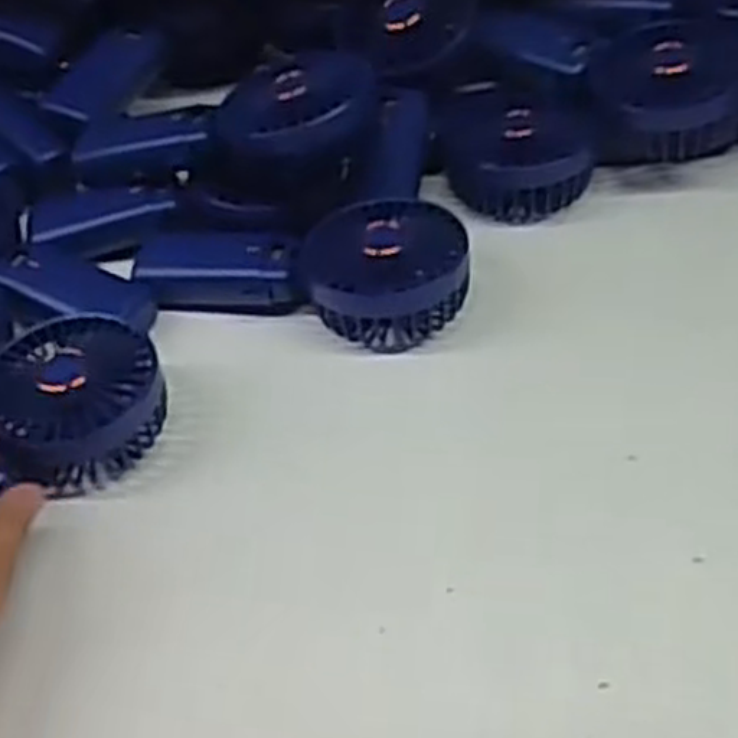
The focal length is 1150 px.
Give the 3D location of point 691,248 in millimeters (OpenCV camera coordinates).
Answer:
(187, -70, 674)

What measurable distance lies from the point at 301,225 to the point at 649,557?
258 millimetres

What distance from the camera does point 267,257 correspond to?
62.6 cm

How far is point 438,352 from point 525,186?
12.1cm

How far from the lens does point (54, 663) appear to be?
0.468 m

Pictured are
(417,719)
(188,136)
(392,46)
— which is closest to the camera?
(417,719)

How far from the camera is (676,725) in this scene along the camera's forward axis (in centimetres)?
44.4

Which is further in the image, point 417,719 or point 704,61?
point 704,61

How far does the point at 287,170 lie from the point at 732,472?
0.281 meters

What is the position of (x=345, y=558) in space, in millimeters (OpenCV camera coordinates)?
(-11, 84, 507)

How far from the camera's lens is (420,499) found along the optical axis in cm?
53.6

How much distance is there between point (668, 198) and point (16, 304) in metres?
0.395

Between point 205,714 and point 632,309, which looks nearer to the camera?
point 205,714

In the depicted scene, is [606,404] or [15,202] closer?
[606,404]

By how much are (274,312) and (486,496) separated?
0.169m

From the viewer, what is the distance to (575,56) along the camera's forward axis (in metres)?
0.716

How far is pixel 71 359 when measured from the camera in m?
0.549

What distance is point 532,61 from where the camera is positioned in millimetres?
721

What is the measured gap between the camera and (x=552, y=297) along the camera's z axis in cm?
64.2

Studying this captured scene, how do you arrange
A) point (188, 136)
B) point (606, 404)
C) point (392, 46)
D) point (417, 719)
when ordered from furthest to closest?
point (392, 46) → point (188, 136) → point (606, 404) → point (417, 719)

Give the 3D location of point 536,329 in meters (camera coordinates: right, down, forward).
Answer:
(0.090, -0.021, 0.623)

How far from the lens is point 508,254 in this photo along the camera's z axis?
2.199ft

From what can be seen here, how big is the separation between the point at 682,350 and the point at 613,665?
0.203 metres
